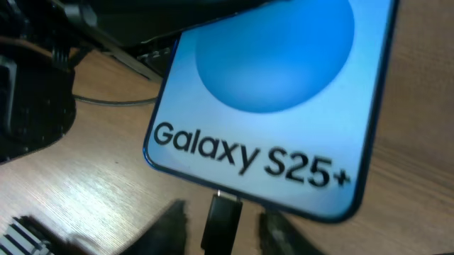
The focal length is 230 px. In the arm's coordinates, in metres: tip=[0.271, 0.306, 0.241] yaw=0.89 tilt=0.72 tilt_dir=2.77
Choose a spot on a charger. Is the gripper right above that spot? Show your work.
Charger: pixel (223, 217)
Where the gripper would land: (224, 211)
Offset right in the image ≈ 0.004 m
Offset up in the image ≈ 0.000 m
Image right, in the arm's axes = (cos(yaw), sin(yaw)) = (cos(0.89), sin(0.89)) = (0.629, 0.777)
Image up, in the arm's axes = (-sin(yaw), cos(yaw)) = (-0.777, 0.629)
Move = offset right × image right + offset up × image up = 0.004 × (0.629, 0.777) + 0.000 × (-0.777, 0.629) = (0.003, 0.003) m
Goal = tip + move = (0.271, 0.306) + (0.003, 0.003) = (0.274, 0.309) m
Distance to move = √(0.003² + 0.003²) = 0.004 m
Lined up (within 0.02 m)? 0.004 < 0.02, so yes
